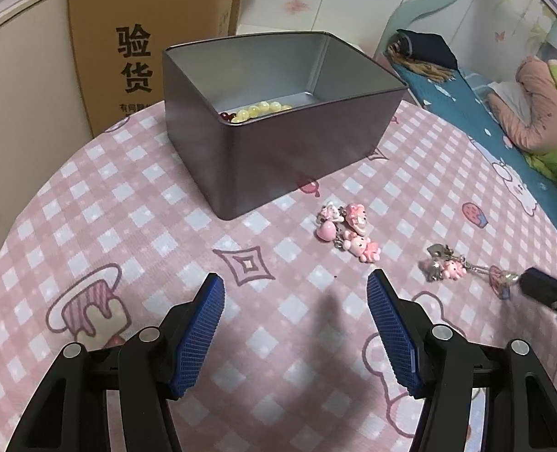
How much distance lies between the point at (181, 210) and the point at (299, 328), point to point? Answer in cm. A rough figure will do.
9 centimeters
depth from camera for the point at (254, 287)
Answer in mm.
146 millimeters
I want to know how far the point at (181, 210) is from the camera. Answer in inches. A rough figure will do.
6 inches
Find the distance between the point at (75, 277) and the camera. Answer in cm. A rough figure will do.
13 centimeters
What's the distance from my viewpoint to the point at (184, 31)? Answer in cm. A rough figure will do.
58 centimeters
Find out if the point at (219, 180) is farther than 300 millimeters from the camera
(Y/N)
N
